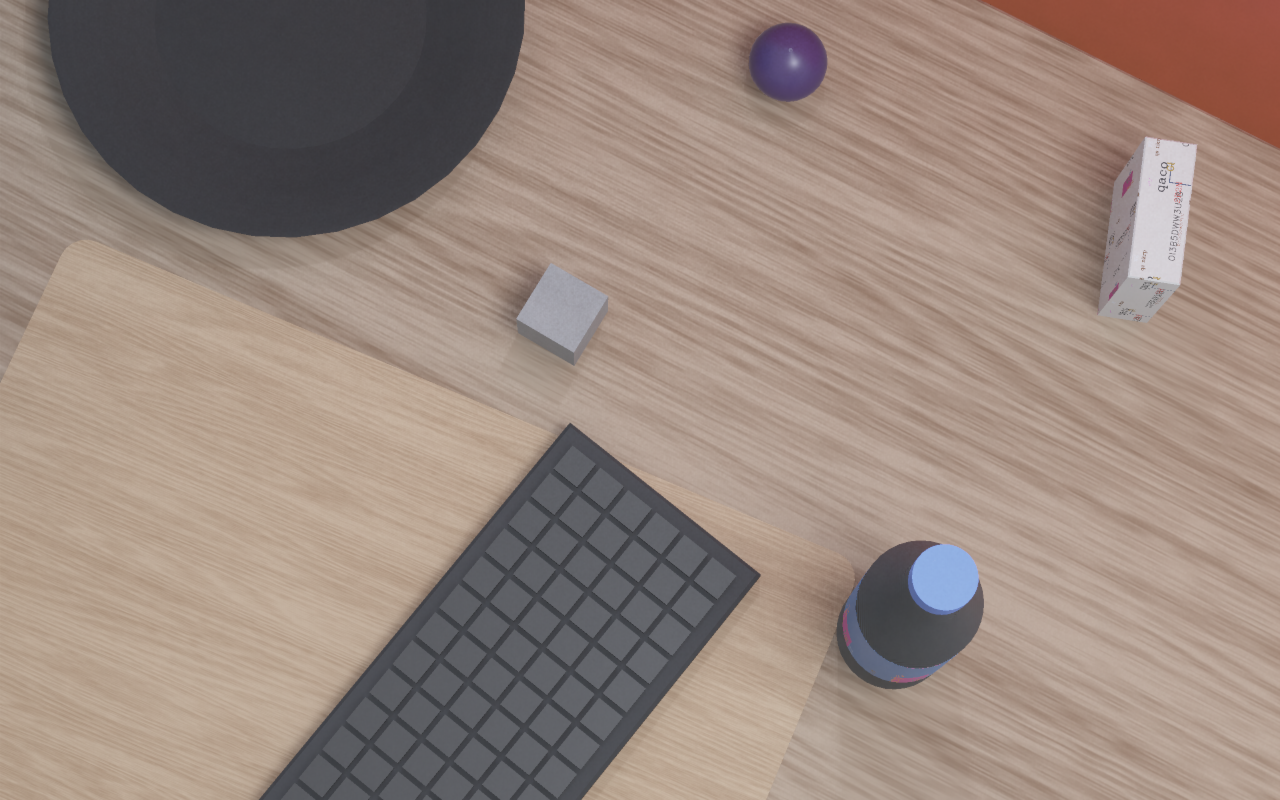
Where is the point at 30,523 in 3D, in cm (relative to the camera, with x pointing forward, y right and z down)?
(151.1, -32.4, 6.6)

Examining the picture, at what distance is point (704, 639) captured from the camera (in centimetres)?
149.1

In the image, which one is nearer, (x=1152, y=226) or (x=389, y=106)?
(x=1152, y=226)

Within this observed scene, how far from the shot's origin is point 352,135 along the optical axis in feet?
5.085

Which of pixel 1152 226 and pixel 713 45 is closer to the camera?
pixel 1152 226

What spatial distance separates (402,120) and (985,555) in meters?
0.394

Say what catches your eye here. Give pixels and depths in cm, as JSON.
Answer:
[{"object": "bottle", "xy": [910, 614], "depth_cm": 132.4}, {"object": "cube", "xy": [562, 314], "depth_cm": 150.1}]

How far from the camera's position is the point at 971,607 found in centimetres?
134.7

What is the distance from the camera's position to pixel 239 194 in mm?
1531

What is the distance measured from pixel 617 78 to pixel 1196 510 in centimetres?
39.2

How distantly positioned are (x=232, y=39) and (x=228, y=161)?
71mm

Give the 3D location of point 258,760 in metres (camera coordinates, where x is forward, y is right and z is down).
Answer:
(1.489, -0.200, 0.189)

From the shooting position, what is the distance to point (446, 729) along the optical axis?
1477mm

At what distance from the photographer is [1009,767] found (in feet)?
4.904

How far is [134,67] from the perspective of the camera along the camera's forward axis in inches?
61.06

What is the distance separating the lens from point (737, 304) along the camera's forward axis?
1.540m

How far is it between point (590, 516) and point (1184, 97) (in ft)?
1.653
